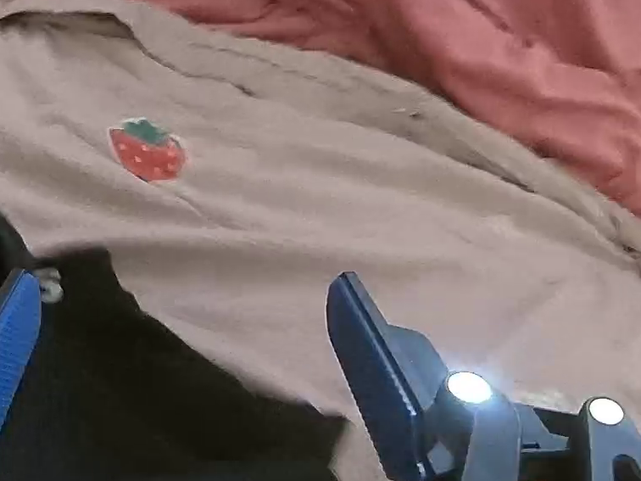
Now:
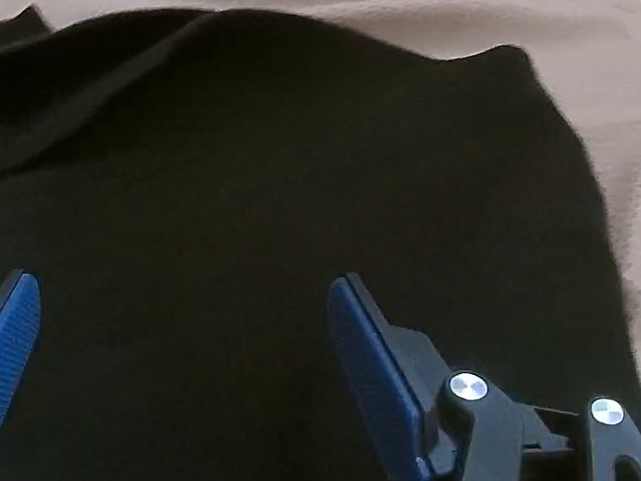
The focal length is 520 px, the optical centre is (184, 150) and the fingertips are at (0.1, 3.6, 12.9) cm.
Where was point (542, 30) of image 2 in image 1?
[373, 268]
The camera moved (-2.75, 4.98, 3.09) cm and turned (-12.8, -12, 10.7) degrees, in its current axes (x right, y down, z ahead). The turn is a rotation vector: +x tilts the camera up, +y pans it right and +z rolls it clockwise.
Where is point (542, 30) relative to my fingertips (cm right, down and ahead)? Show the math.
Match in image 1: (373, 268)
Lens distortion: too large to triangulate
Depth: about 23.5 cm
Right of the camera: about 20.0 cm
Down from the camera: about -6.7 cm
From the fingertips = (right, down, depth) - fingertips = (20.0, -6.7, 23.5) - (0.1, 3.6, 12.9) = (19.9, -10.3, 10.6) cm
Between the fingers? no
